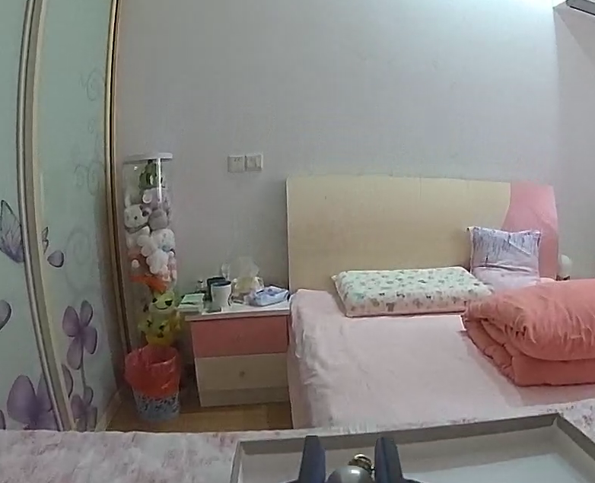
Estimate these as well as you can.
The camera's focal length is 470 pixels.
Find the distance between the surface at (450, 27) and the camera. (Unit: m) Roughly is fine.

2.28 m.

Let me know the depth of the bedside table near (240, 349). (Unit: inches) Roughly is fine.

80 in.

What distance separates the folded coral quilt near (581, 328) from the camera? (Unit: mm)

1141 mm.

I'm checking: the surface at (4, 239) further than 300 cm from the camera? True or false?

False.

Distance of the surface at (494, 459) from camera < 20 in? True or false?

True.

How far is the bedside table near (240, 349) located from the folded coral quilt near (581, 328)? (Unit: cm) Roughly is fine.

140 cm.

